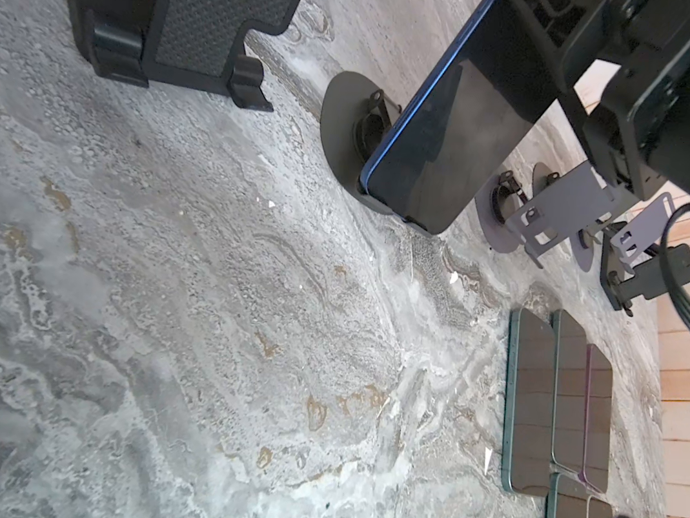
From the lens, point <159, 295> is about 18.0 cm away.
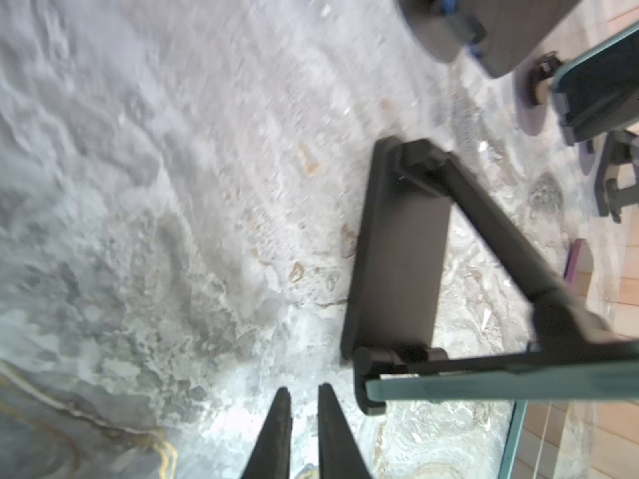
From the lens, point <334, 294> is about 13.2 cm away.
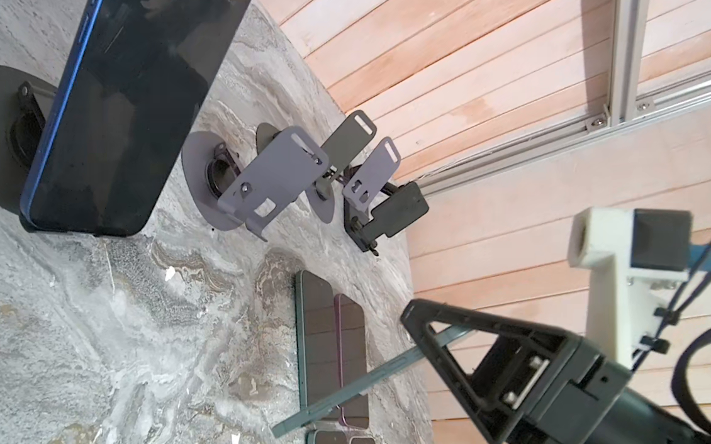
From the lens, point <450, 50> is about 68.2 cm away.
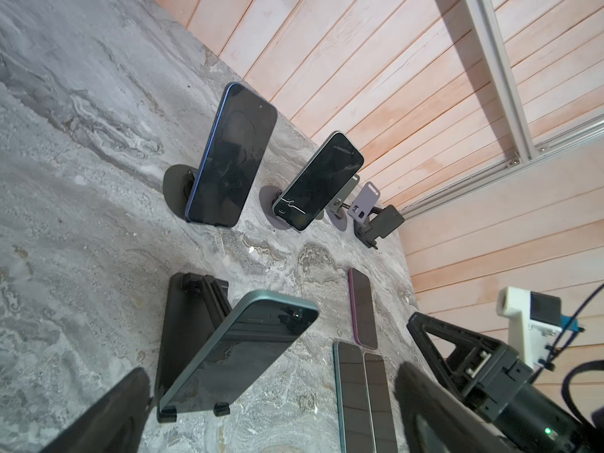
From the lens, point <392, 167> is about 78.8 cm away.
